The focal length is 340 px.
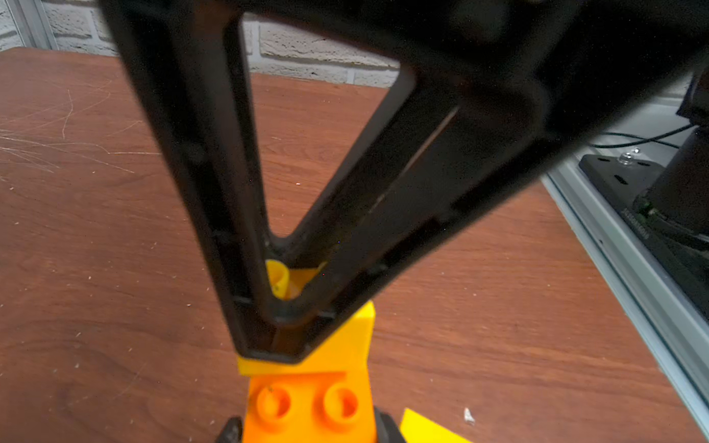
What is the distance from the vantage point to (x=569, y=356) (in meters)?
0.189

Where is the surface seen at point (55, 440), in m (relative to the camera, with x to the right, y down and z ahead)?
(-0.118, 0.081, 0.120)

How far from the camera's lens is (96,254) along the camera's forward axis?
0.192 meters

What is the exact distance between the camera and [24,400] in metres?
0.128

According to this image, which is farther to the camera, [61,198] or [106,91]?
[106,91]

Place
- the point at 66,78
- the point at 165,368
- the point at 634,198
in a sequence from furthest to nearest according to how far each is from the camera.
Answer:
the point at 66,78 > the point at 634,198 > the point at 165,368

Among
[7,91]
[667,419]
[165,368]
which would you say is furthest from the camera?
[7,91]

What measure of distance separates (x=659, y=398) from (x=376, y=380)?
0.444 ft

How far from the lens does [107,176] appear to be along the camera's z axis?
0.252m

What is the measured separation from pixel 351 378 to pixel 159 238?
0.568 ft

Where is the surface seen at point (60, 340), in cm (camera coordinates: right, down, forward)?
(-14.3, 5.4, 14.9)

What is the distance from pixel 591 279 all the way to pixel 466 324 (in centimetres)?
10.1

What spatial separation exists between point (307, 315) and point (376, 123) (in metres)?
0.043

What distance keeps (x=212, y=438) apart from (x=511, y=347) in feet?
0.491

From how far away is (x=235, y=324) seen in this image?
72 millimetres

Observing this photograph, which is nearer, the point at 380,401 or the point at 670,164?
the point at 380,401

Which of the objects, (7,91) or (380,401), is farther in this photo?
(7,91)

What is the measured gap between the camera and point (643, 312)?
23.6 centimetres

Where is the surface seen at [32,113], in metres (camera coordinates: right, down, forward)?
(-0.328, -0.104, 0.314)

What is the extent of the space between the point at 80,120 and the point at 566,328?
43.2cm

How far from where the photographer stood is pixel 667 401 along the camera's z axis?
7.08 inches

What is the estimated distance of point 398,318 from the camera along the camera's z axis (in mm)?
189

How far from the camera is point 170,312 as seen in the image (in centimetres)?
17.0
